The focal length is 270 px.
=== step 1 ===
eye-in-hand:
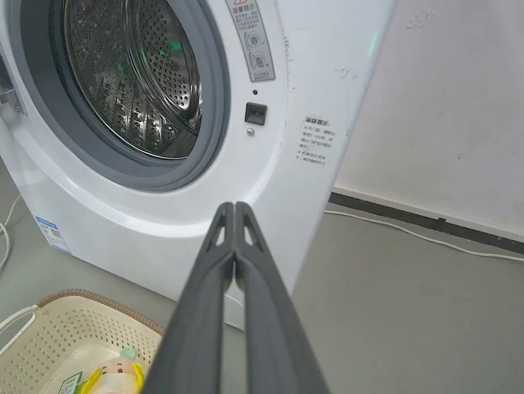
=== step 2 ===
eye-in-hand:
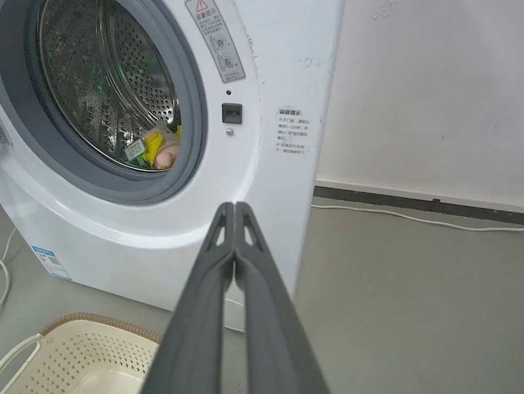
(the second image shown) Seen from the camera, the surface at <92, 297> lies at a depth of 609 mm.
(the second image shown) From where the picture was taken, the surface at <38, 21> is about 341 mm away.
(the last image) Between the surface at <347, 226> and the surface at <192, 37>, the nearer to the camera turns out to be the surface at <192, 37>.
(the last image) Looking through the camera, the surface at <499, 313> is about 636 mm away.
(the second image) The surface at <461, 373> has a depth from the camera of 537 mm.
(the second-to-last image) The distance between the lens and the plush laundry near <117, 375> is 417 mm.
